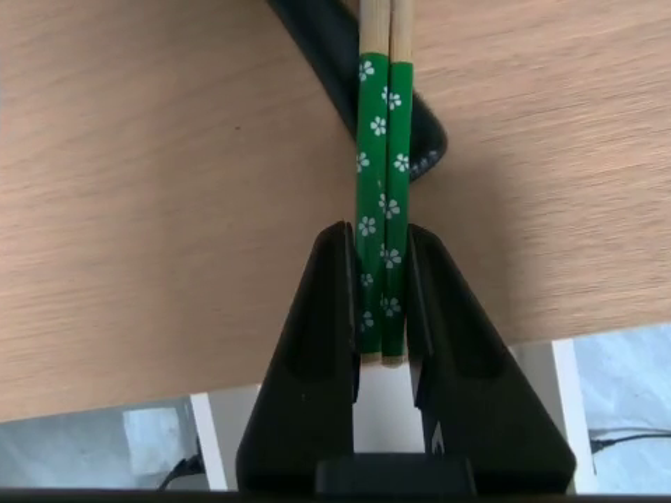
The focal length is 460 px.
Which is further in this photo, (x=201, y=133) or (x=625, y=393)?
(x=625, y=393)

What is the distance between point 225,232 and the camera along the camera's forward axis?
6.65 inches

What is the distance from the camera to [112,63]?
172 millimetres

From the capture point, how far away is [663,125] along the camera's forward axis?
0.146 metres

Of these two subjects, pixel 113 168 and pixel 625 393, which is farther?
pixel 625 393

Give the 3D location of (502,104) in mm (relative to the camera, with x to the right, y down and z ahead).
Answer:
(56, -50, 152)

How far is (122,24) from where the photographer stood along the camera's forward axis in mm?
172

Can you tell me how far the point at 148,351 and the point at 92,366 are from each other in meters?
0.024

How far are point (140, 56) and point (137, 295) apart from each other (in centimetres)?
9.0

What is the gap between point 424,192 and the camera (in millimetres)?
156

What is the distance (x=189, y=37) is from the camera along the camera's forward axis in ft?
0.558

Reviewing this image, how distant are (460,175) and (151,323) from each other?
0.125 meters

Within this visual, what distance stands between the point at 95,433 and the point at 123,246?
1.089 m

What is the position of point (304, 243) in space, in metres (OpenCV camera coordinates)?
(-0.011, -0.003, 0.165)

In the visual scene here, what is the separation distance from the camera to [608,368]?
2.922 feet

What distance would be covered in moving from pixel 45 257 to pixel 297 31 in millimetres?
127

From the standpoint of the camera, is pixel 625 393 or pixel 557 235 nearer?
pixel 557 235

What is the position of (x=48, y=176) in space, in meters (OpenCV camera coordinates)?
(-0.109, -0.028, 0.175)

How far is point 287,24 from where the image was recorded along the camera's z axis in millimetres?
149

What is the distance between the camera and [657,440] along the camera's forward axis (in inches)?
34.93

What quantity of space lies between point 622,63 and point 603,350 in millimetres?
900
